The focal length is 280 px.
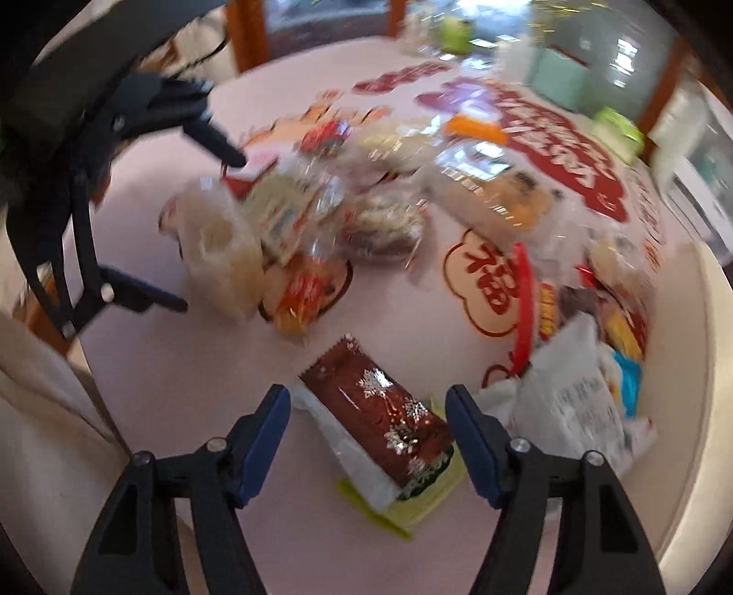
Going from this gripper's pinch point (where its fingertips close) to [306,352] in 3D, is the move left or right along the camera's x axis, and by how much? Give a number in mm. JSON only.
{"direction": "left", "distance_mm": 36}

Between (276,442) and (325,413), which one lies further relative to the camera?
(325,413)

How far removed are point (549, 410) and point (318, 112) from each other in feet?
1.156

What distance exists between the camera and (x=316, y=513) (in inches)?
4.80

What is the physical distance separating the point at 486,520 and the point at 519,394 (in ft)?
0.267

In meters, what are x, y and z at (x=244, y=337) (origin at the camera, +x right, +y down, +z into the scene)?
(-0.075, 0.014, 0.160)

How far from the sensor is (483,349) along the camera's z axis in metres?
0.159

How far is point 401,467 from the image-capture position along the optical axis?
11.2 cm

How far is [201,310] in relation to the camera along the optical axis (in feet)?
0.547

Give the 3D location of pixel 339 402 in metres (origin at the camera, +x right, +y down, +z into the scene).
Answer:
(-0.013, 0.042, 0.129)

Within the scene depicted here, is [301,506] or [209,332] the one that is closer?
[301,506]

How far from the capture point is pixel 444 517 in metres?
0.121

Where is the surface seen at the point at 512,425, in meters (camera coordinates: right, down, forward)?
(0.065, 0.050, 0.106)

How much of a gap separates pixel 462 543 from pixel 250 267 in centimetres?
19.6

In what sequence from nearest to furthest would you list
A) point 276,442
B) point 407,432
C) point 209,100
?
point 276,442 → point 407,432 → point 209,100

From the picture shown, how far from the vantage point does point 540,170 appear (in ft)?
0.772

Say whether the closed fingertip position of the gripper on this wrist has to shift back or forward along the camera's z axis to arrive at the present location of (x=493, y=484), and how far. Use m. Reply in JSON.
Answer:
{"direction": "back", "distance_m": 0.067}

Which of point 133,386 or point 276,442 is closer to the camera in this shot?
point 276,442

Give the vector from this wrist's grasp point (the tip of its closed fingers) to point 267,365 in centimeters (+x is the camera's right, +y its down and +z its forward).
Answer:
(-5.9, -0.7, 2.5)

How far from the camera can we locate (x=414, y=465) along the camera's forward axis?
11.2 cm

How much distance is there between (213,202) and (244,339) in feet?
0.278

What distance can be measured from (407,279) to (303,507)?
15.1 cm

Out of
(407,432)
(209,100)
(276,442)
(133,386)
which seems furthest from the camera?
(209,100)

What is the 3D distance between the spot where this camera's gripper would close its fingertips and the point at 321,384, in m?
0.026

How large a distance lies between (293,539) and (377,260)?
0.179 m

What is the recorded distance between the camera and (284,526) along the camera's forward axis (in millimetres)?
118

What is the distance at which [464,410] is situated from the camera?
0.297 ft
